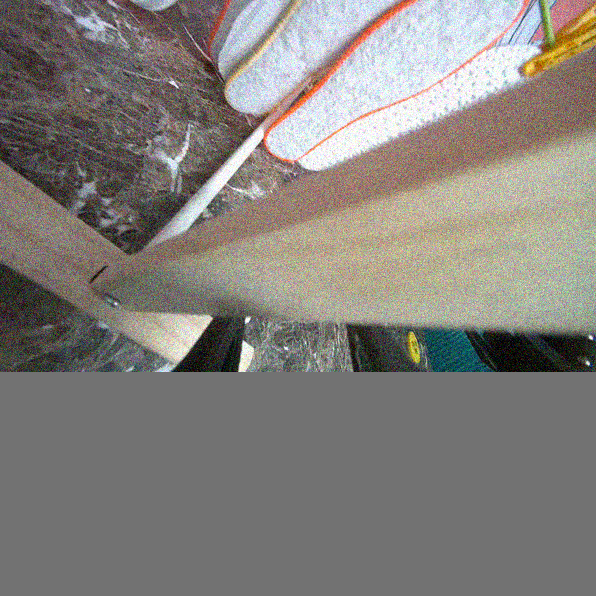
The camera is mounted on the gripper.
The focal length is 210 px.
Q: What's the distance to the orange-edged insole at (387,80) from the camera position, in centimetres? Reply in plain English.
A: Along the camera's viewing axis, the orange-edged insole at (387,80) is 17 centimeters out.
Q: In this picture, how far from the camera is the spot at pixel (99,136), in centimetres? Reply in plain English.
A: The distance from the camera to the spot at pixel (99,136) is 15 centimeters.
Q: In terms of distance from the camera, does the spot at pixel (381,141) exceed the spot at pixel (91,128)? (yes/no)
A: yes
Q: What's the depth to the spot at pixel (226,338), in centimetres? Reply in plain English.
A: From the viewpoint of this photo, the spot at pixel (226,338) is 7 centimeters away.
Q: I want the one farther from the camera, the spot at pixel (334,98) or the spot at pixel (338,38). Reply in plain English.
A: Of the pair the spot at pixel (334,98) and the spot at pixel (338,38), the one farther out is the spot at pixel (334,98).
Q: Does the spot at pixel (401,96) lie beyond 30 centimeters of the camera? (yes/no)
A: no
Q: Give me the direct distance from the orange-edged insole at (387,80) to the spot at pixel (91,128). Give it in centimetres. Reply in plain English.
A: The spot at pixel (91,128) lies at a distance from the orange-edged insole at (387,80) of about 22 centimeters.
